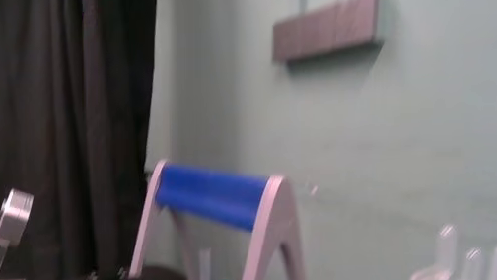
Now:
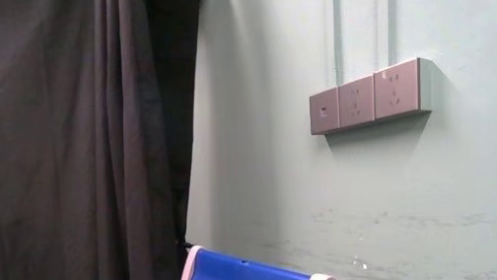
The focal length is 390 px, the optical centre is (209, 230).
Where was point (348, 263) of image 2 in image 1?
[301, 186]
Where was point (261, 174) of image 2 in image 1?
[223, 102]
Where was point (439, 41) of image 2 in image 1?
out of view
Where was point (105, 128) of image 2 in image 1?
[62, 45]
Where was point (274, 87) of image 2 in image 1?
[239, 11]
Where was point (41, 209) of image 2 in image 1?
out of view
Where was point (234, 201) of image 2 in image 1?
[194, 130]
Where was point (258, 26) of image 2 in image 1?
out of view
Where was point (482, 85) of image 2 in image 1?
[431, 17]
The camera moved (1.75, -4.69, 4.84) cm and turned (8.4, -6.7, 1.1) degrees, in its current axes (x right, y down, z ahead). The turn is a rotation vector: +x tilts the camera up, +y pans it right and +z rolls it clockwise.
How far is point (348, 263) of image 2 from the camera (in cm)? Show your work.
Same point in image 1: (301, 186)
Lens distortion: small
With the camera's turn undone = (301, 186) rotated by (-8.4, 6.7, -1.1) degrees = (350, 241)
Shift in y = 241 - 263 = -22 px
Pixels from centre = 241 - 230 = 11 px
Depth = (focal length * move down - pixels from centre * move ahead) / shift = (390 * (-4.69) - 11 * 4.84) / (-22) = (-1829.1 - 53.24) / (-22) = -1882.34 / (-22) = 85.6 cm
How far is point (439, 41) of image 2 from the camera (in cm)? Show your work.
Same point in image 1: out of view, so can't triangulate
Estimated depth ≈ 64.9 cm
